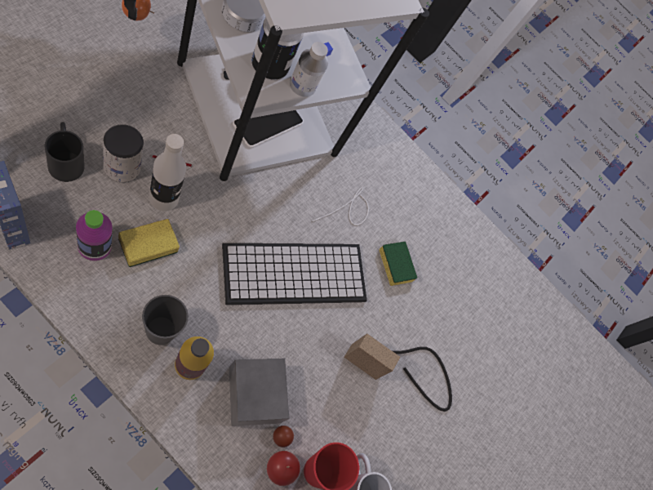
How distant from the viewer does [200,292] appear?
4.288 feet

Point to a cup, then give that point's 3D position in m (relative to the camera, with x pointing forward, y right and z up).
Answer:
(332, 467), at (1.252, 0.012, -0.424)

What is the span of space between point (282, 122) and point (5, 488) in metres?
1.17

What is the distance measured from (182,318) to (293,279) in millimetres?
259

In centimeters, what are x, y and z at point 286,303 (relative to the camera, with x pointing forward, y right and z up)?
(134.8, -8.1, -12.0)

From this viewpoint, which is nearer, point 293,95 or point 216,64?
point 293,95

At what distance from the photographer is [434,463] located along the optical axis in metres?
1.32

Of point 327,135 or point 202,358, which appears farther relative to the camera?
point 327,135

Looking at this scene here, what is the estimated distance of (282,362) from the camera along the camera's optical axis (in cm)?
123.7

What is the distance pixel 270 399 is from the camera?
47.38 inches

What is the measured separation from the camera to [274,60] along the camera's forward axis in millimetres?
1186

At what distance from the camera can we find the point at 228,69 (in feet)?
4.02

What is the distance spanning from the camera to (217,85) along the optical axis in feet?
4.86

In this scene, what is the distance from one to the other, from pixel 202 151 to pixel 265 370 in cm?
50.6

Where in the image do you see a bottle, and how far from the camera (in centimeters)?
(94, 235), 117.6 centimeters

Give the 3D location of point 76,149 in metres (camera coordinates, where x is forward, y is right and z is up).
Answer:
(1.308, -0.498, 0.191)

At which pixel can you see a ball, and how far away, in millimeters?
(283, 436), 1213 millimeters

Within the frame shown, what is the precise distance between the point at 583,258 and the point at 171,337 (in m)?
1.89

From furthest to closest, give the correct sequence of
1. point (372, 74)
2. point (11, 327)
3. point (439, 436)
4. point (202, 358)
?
point (372, 74)
point (11, 327)
point (439, 436)
point (202, 358)

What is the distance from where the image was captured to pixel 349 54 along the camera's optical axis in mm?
1326
